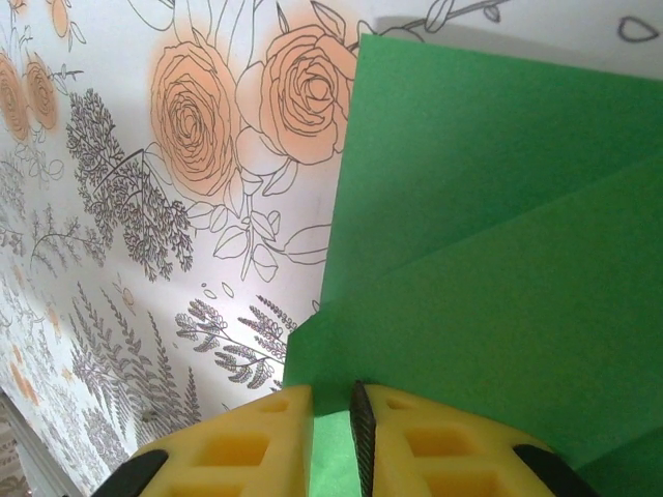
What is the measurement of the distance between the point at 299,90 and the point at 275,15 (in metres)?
0.015

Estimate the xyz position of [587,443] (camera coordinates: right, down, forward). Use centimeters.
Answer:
(3.9, 3.0, 6.2)

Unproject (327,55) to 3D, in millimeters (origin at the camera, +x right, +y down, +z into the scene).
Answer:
(-1, -36, 74)

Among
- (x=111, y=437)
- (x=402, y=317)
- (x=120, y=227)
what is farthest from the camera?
(x=111, y=437)

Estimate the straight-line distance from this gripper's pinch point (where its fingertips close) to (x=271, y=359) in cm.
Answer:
2.7

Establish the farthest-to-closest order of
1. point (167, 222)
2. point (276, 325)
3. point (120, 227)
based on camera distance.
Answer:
point (120, 227)
point (167, 222)
point (276, 325)

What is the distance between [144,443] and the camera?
20.4 centimetres

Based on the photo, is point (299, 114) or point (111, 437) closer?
point (299, 114)

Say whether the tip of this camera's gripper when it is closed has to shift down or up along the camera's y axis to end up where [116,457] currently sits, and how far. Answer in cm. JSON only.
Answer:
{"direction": "down", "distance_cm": 9.3}

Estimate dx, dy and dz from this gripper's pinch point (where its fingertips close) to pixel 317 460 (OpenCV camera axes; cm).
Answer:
(-0.6, 1.9, 0.9)

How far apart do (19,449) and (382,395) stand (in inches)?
26.81

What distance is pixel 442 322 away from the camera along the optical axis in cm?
7.2

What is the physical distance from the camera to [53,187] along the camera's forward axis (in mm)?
186

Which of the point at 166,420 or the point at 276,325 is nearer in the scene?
the point at 276,325

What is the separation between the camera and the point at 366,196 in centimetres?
7.7

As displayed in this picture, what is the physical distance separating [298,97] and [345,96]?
0.012 meters

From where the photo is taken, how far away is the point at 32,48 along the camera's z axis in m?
0.157

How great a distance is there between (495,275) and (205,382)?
113mm

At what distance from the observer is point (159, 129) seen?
11.7 centimetres

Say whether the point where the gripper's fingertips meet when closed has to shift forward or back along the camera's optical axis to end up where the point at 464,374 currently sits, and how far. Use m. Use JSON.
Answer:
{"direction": "back", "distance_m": 0.021}

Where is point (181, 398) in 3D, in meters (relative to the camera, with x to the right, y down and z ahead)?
(-0.060, 0.059, 0.158)

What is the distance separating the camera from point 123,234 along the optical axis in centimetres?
15.1

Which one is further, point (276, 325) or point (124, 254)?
point (124, 254)

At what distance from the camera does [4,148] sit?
21.7cm

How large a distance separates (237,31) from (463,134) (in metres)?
0.056

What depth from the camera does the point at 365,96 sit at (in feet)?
0.233

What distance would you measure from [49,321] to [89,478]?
5.72 inches
